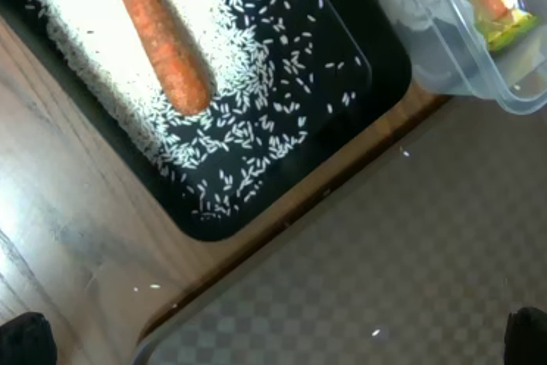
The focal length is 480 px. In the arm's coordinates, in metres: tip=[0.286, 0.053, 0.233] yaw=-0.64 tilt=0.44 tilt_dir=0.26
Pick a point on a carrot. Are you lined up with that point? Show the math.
Carrot: at (178, 65)
Spot straight below the gripper: (175, 175)
Error right in the picture ≈ 0.001 m
Error up in the picture ≈ 0.071 m
Picture right, in the arm's axes = (cos(yaw), sin(yaw)) = (cos(-0.64), sin(-0.64)) = (0.802, -0.597)
Picture up, in the arm's axes = (-sin(yaw), cos(yaw)) = (0.597, 0.802)
Move = error right · picture right + error up · picture up = 0.001 · (0.802, -0.597) + 0.071 · (0.597, 0.802) = (0.043, 0.056) m
Goal = tip + move = (0.286, 0.053) + (0.043, 0.056) = (0.329, 0.109) m
Length of the move = √(0.043² + 0.056²) = 0.071 m
Lined up (within 0.02 m)? 0.071 ≥ 0.02, so no
